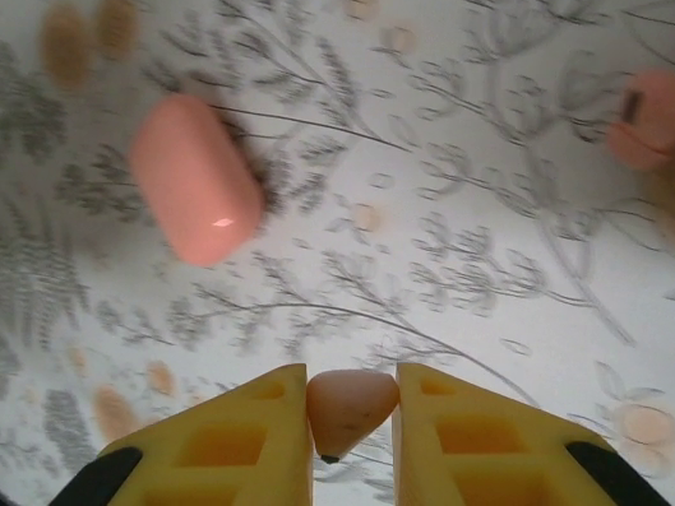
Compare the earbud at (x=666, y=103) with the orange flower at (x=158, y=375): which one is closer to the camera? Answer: The earbud
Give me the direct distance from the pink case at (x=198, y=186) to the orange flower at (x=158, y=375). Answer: 11.9 centimeters
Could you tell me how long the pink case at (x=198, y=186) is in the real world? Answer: 5.8 centimeters
